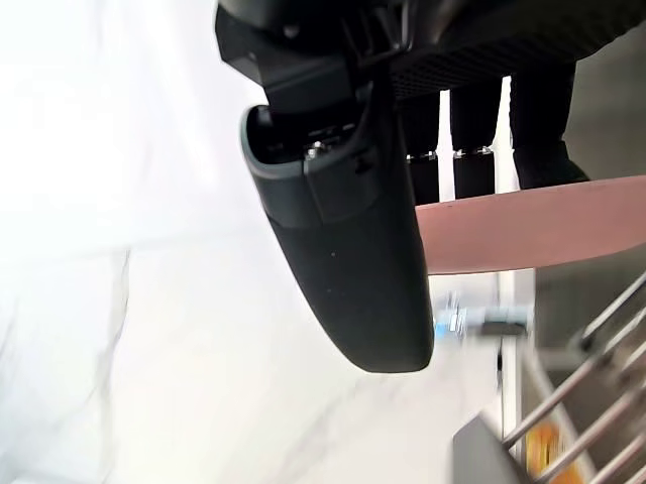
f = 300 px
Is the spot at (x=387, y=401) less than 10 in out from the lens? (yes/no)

No.

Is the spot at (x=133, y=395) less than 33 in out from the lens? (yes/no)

Yes.

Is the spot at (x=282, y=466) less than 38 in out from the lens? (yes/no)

Yes.

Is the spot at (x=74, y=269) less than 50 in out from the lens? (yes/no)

Yes.

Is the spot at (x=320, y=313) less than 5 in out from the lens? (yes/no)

Yes.

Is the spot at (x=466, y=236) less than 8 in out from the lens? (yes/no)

Yes.

